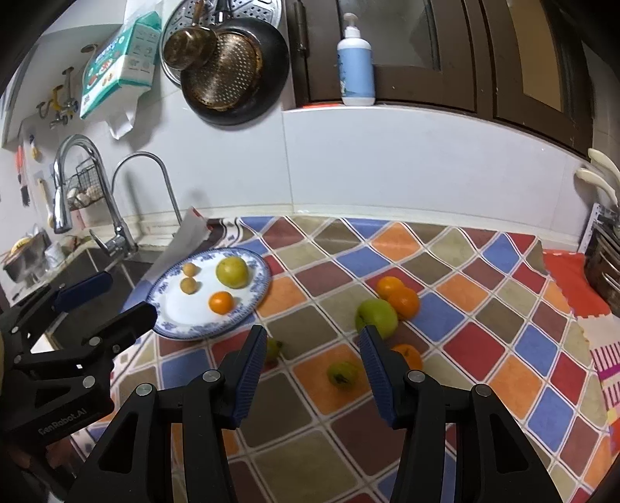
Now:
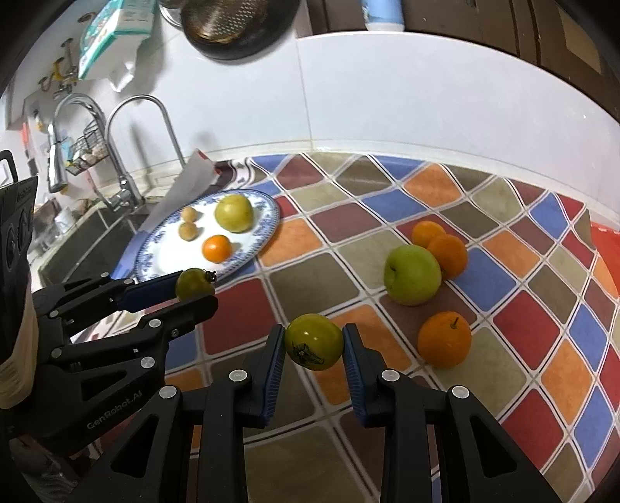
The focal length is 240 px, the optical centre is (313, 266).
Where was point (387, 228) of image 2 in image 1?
[357, 283]
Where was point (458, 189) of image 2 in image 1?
[417, 242]
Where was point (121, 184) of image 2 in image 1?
[116, 230]
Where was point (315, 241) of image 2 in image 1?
[300, 296]
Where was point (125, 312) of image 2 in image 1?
[139, 354]
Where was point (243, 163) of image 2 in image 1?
[233, 222]
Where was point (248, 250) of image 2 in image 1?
[247, 304]
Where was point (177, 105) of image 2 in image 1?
[172, 160]
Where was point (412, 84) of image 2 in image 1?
[379, 154]
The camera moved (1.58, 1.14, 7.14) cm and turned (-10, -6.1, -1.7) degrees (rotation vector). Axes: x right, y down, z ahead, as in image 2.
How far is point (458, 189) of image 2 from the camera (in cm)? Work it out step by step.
In image 1: (417, 242)
Lens distortion: too large to triangulate
Depth by eye ≈ 29.4 cm
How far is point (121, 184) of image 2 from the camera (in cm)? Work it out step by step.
In image 1: (116, 230)
Lens distortion: too large to triangulate
Depth by eye ≈ 44.9 cm
